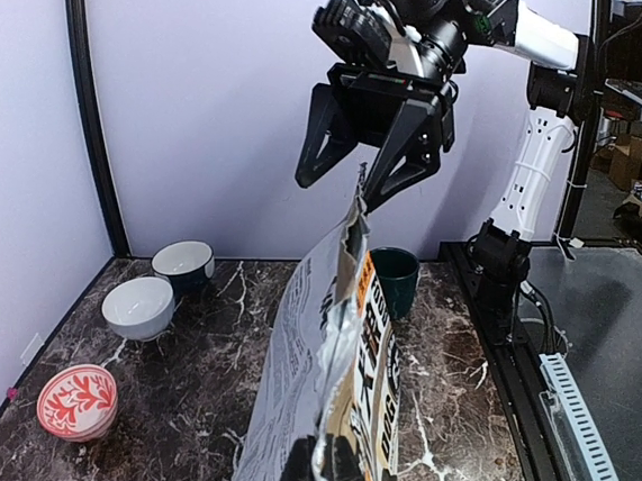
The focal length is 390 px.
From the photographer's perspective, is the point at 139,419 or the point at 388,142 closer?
the point at 388,142

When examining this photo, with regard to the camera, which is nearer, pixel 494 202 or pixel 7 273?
pixel 7 273

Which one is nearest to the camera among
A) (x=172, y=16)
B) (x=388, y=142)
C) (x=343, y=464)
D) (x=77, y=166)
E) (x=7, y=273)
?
(x=343, y=464)

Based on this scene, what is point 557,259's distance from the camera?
0.729 meters

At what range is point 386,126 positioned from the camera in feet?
0.943

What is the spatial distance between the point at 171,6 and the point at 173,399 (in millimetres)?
664

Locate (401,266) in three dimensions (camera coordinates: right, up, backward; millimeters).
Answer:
(130, -42, -613)

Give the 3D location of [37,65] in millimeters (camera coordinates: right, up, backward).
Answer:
(-504, 316, -511)

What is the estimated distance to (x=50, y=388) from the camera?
0.388 metres

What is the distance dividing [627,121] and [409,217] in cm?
55.5

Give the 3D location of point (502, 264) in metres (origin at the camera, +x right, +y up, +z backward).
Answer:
(0.262, -0.034, -0.516)

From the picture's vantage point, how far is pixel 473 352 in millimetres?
523

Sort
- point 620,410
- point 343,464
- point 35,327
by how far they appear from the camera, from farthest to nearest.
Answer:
point 35,327
point 620,410
point 343,464

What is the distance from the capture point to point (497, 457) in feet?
1.212

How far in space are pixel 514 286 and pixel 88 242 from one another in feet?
2.664

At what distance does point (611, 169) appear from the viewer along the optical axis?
311.1 cm

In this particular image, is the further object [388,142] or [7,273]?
[7,273]

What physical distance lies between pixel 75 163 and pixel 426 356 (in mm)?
737

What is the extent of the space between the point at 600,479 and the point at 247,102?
31.51 inches

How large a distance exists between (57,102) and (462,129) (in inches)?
30.73

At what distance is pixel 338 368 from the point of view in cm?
10.2

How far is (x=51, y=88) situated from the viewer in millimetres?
560

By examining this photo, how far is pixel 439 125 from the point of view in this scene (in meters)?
0.258
